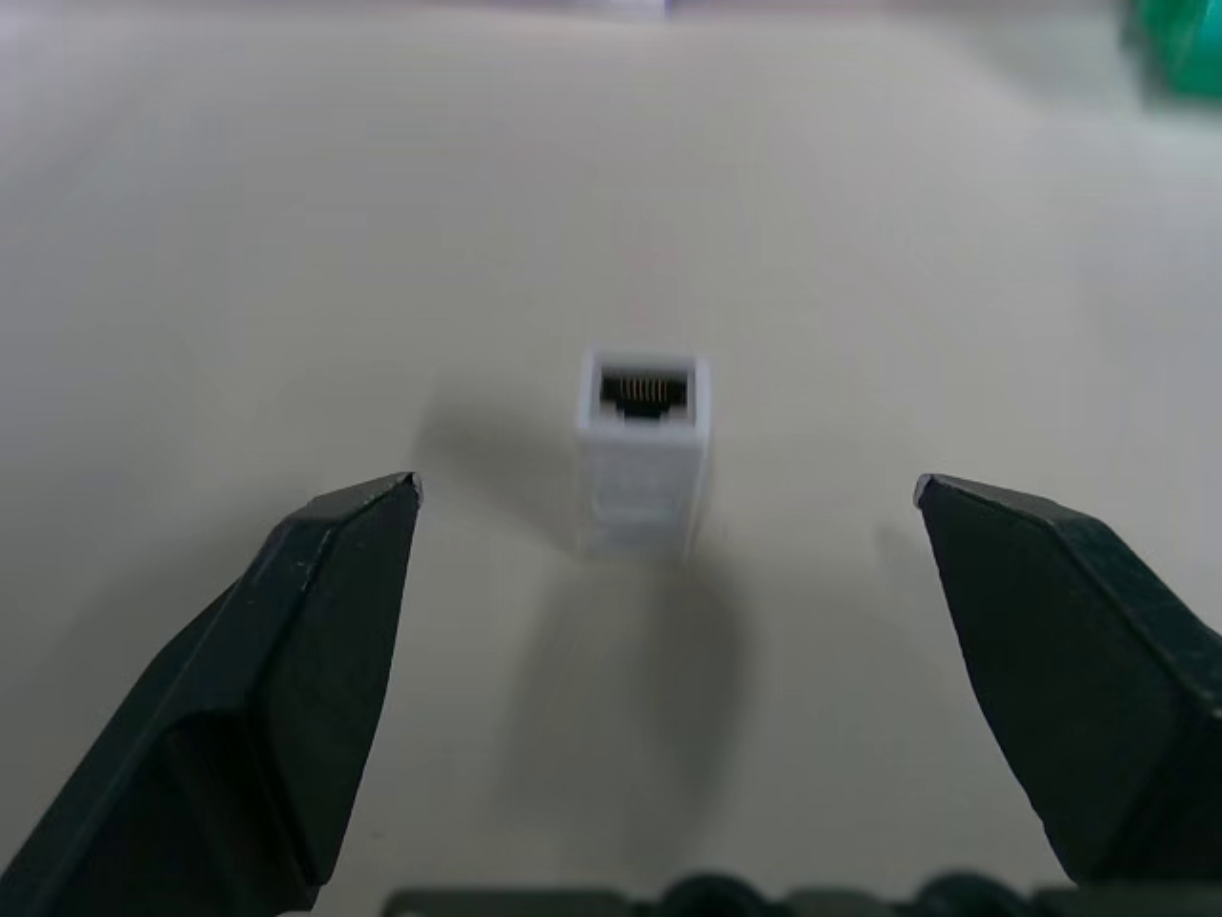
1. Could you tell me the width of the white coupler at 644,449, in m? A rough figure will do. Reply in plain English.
The real width of the white coupler at 644,449 is roughly 0.02 m.
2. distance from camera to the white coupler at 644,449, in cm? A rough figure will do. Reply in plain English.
The white coupler at 644,449 sits 13 cm from the camera.
